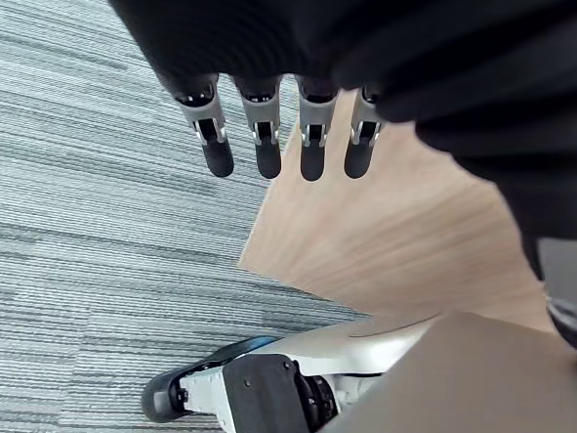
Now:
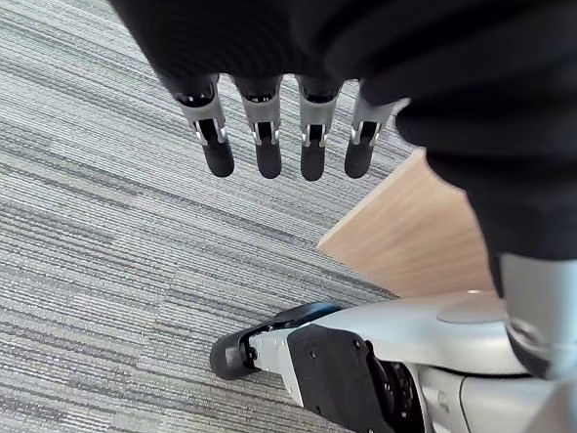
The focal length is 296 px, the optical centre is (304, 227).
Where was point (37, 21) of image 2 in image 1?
out of view
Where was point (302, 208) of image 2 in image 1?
[225, 225]
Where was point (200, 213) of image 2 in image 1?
[110, 249]
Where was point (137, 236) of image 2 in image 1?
[41, 286]
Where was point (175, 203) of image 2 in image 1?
[80, 244]
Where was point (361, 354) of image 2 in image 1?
moved
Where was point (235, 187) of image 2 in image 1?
[148, 214]
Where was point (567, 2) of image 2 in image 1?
on the gripper
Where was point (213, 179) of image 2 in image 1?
[122, 210]
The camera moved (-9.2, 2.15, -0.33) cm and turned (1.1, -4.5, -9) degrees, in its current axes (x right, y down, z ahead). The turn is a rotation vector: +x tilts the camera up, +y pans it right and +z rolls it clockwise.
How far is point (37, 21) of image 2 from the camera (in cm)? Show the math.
Same point in image 1: out of view, so can't triangulate
Depth by eye ≈ 50.4 cm
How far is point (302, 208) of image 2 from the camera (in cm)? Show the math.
Same point in image 1: (225, 225)
Lens distortion: small
Corrected for the turn = (225, 225) rotated by (-1.1, 4.5, 9) degrees = (250, 220)
Parallax in x = 250 − 302 = -52 px
Pixels from centre = 250 − 304 = -54 px
Depth = (focal length × move right − pixels from centre × move ahead) / parallax = (296 × (-9.2) − (-54) × (-0.33)) / (-52) = (-2723.2 − 17.82) / (-52) = -2741.02 / (-52) = 52.7 cm
